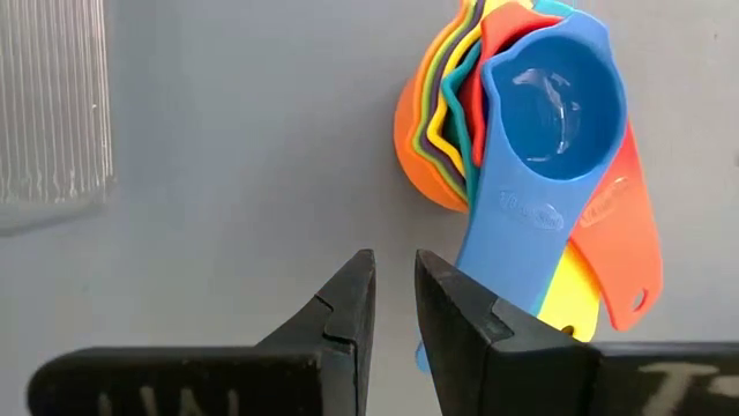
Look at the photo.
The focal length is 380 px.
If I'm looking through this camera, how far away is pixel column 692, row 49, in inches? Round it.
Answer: The depth is 9 in.
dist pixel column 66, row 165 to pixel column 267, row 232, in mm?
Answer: That's roughly 94 mm.
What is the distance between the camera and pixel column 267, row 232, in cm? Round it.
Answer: 19 cm.
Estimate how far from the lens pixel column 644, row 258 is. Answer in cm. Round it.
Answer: The camera is 15 cm from pixel column 644, row 258.
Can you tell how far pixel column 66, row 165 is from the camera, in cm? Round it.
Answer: 17 cm, roughly.
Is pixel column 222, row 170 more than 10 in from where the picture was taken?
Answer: No
